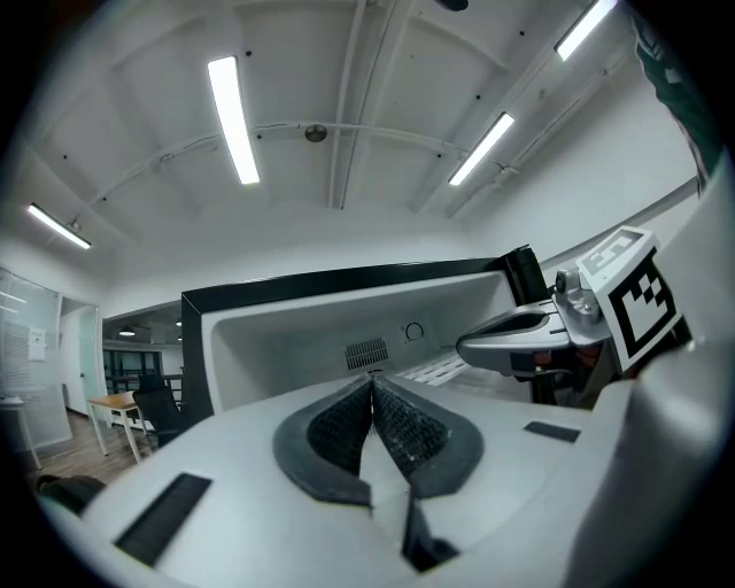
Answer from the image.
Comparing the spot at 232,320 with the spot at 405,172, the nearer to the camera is the spot at 232,320.
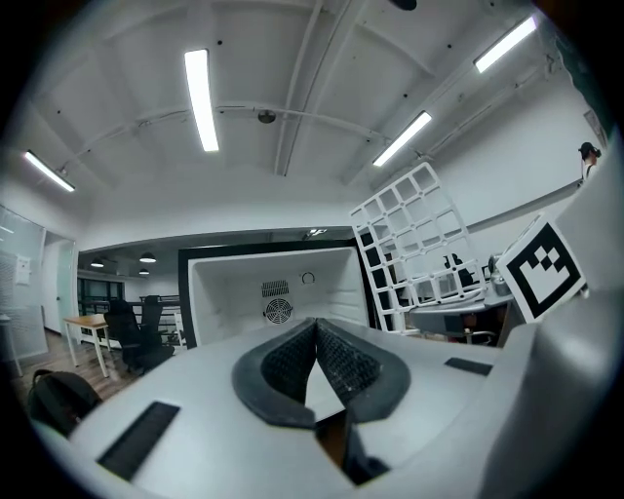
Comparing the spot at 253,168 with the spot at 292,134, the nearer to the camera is the spot at 292,134.
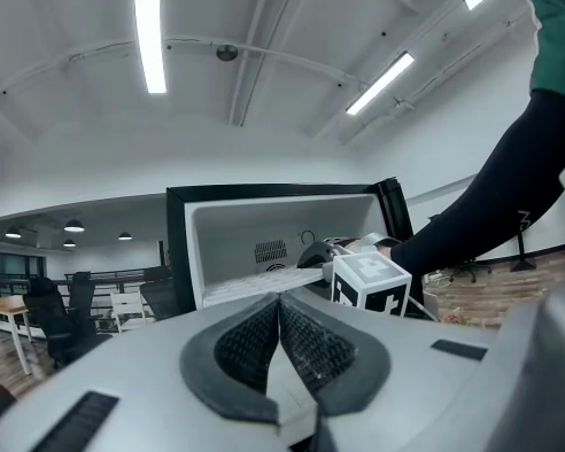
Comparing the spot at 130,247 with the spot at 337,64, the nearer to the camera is the spot at 337,64.
